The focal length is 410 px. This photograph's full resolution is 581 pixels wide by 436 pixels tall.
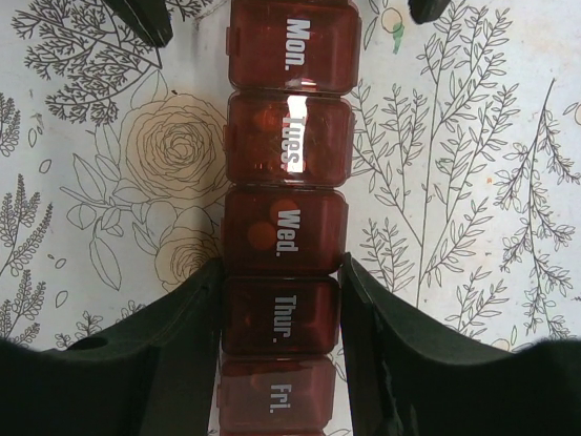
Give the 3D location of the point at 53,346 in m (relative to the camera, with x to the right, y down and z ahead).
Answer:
(-0.087, 0.047, 0.150)

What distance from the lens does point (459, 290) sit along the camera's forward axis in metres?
0.17

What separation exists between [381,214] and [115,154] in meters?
0.10

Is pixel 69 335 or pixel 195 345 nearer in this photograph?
pixel 195 345

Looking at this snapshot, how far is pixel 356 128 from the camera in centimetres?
15.2

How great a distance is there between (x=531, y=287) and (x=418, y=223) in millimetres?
59

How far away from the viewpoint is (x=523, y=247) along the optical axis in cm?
16.9

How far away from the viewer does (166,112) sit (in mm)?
142

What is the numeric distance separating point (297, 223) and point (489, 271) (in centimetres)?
9.0

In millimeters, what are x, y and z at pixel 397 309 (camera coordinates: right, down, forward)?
(25, 21, 96)

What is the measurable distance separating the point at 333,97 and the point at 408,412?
0.09 m

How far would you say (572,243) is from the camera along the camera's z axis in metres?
0.17

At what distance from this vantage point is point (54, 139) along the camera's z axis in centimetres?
13.8

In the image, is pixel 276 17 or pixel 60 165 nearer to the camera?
pixel 276 17

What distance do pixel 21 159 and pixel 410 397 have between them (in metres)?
0.14

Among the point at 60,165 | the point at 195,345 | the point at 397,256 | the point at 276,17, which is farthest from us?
the point at 397,256

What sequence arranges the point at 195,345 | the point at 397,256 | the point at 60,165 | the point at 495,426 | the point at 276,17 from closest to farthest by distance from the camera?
the point at 495,426, the point at 195,345, the point at 276,17, the point at 60,165, the point at 397,256

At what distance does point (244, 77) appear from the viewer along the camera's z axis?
0.12 m

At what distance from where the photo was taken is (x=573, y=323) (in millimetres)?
179

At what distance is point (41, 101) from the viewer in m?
0.14

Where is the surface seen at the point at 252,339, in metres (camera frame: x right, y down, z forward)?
(-0.012, 0.040, 0.134)

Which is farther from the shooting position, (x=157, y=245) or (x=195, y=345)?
(x=157, y=245)

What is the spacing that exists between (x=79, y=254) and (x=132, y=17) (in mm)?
85
